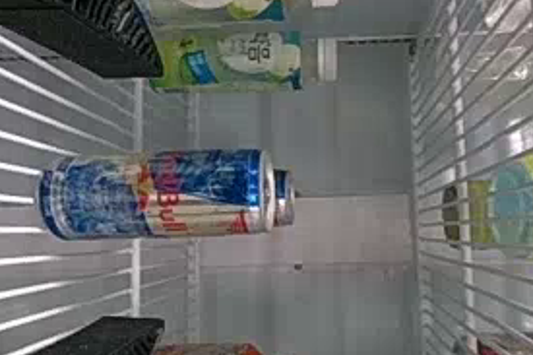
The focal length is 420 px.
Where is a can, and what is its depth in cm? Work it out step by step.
Location: (177, 193)
Endpoints: (154, 154), (157, 235)
Span in the image = √((157 − 154)² + (235 − 154)²) = 81 px
Actual span ≈ 4.8 cm
Distance = focal length × actual span ÷ span in the image = 420 × 4.8 ÷ 81 = 24.9 cm
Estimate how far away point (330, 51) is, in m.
0.387
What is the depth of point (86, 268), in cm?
52.2
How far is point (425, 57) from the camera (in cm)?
46.1
